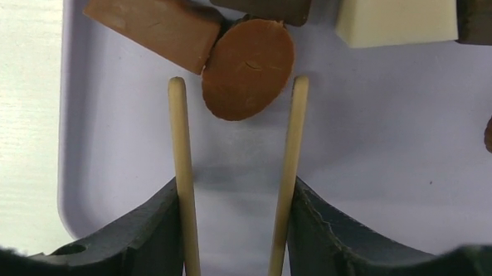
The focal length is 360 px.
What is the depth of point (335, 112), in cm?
13.1
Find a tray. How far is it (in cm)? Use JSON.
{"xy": [398, 164], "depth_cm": 14.3}
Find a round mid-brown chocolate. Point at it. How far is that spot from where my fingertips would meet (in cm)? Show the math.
Where the fingertips would meet: pixel (235, 180), depth: about 15.0 cm
Round mid-brown chocolate: pixel (247, 70), depth: about 10.5 cm
Ahead = object depth - fingertip depth = 10.5 - 15.0 = -4.5 cm
Right of the fingertips: about 0.4 cm
Down from the fingertips: about -3.7 cm
Straight-line distance = sqrt(ahead^2 + right^2 + down^2) = sqrt((-4.5)^2 + 0.4^2 + (-3.7)^2) = 5.8 cm
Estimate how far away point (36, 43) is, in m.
0.126
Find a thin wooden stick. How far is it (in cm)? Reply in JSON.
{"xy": [176, 84], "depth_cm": 11.0}
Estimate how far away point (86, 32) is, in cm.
11.9
